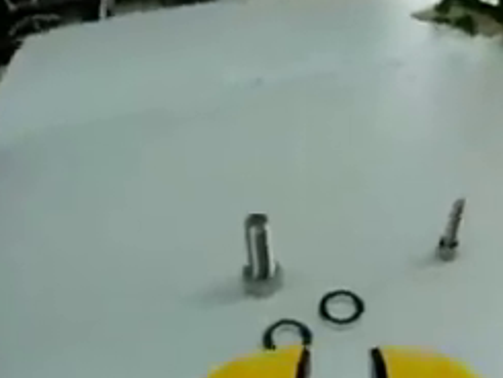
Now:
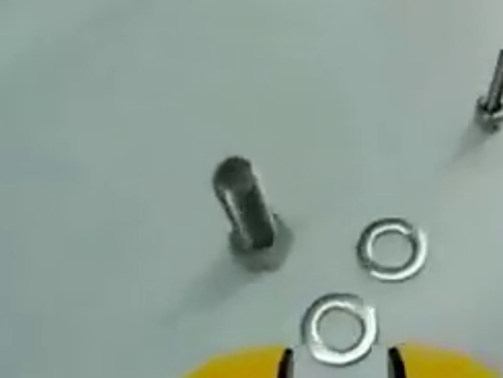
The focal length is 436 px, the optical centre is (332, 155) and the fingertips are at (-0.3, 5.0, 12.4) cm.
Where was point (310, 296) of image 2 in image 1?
[278, 318]
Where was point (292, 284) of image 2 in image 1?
[272, 309]
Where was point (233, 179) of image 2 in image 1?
[257, 226]
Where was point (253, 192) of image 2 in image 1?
[264, 234]
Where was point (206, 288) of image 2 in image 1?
[213, 293]
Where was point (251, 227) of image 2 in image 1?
[259, 264]
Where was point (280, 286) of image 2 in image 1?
[263, 308]
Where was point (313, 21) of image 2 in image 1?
[357, 159]
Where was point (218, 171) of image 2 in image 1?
[249, 219]
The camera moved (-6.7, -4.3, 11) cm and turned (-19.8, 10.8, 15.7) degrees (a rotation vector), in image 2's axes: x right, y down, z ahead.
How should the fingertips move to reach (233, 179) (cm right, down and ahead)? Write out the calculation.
In image 1: (257, 226)
Lens distortion: small
Without the rotation = (257, 226) rotated by (19.8, -10.8, -15.7) degrees = (172, 105)
Disparity in y = 105 - 179 = -74 px
Pixels from centre = 105 - 155 = -50 px
Depth = (focal length · move down - pixels from centre · move ahead) / disparity = (436 · (-4.3) - (-50) · 11) / (-74) = (-1874.8 - (-550)) / (-74) = -1324.8 / (-74) = 17.9 cm
Right of the camera ≈ -4.2 cm
Down from the camera ≈ 1.0 cm
From the fingertips = (right, down, depth) - fingertips = (-4.2, 1.0, 17.9) - (-0.3, 5.0, 12.4) = (-3.9, -4.0, 5.5) cm
Between the fingers? no
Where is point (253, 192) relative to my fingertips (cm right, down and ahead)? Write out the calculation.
In image 1: (264, 234)
Lens distortion: small
Without the rotation = (264, 234) rotated by (19.8, -10.8, -15.7) degrees = (182, 111)
Disparity in y = 111 - 192 = -81 px
Pixels from centre = 111 - 155 = -44 px
Depth = (focal length · move down - pixels from centre · move ahead) / disparity = (436 · (-4.3) - (-44) · 11) / (-81) = (-1874.8 - (-484)) / (-81) = -1390.8 / (-81) = 17.2 cm
Right of the camera = (x - centre x) · depth / focal length = (253 - 332) · 17.2 / 436 = -3.1 cm
Down from the camera = (y - centre y) · depth / focal length = (192 - 155) · 17.2 / 436 = 1.5 cm
From the fingertips = (right, down, depth) - fingertips = (-3.1, 1.5, 17.2) - (-0.3, 5.0, 12.4) = (-2.8, -3.5, 4.8) cm
Between the fingers? no
